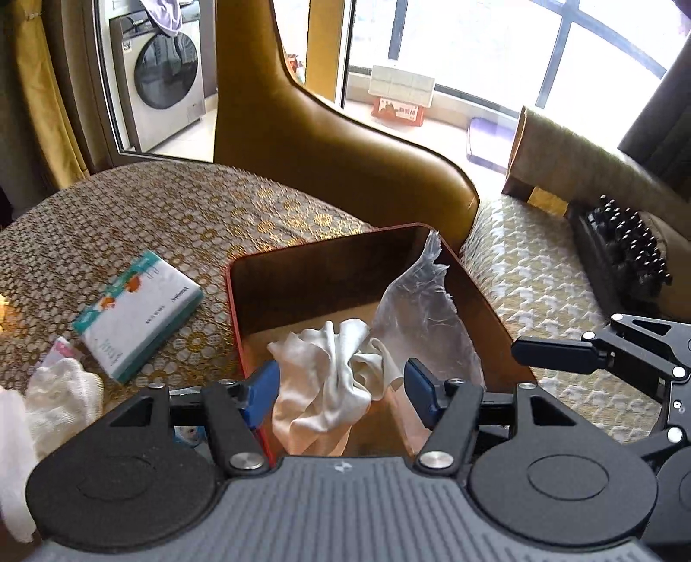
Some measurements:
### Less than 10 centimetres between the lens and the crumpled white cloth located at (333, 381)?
no

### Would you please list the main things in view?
Gripper, open box, cloths, clear plastic, teal and white carton, table, chair, sofa, washing machine, curtains, windows

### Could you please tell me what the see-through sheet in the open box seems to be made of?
Thin, clear plastic

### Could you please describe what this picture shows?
A black gripper reaches toward an open box holding shiny pale cloth and clear plastic on a table with a patterned cover, with a chair, a washing machine and bright windows behind.

